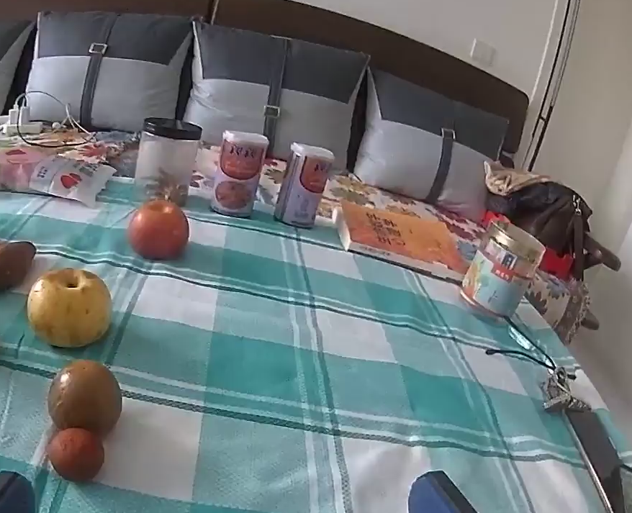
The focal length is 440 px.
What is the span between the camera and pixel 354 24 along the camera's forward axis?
58.03 inches

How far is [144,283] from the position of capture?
40.9cm

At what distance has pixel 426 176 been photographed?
148.4 cm

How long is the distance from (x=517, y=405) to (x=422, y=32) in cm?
157.5

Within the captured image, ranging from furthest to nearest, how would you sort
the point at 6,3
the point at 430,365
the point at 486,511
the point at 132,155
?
1. the point at 6,3
2. the point at 132,155
3. the point at 430,365
4. the point at 486,511

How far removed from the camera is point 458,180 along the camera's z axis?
4.936ft

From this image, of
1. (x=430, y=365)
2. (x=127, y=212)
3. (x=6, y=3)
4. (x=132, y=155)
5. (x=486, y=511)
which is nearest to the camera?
(x=486, y=511)

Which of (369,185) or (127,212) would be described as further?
(369,185)

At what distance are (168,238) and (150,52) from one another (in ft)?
3.611

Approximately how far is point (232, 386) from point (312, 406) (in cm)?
6.4

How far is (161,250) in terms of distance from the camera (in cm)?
45.2

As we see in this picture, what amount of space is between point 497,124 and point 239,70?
98.0 centimetres

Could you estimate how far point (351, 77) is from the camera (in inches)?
56.56

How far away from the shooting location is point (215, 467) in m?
0.247

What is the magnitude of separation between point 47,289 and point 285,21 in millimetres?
1435

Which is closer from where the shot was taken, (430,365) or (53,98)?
(430,365)

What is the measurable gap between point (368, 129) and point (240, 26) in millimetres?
567

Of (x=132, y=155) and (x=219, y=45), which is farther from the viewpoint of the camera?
(x=219, y=45)

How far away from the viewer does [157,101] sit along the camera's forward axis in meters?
1.307

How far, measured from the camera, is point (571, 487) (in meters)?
0.332

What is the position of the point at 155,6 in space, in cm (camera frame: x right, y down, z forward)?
(-49.7, -92.0, 132.4)

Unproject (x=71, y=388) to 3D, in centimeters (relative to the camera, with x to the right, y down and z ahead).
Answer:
(-13.9, 7.3, 21.8)

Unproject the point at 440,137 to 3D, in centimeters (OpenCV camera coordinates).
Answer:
(44.1, -42.2, 147.6)
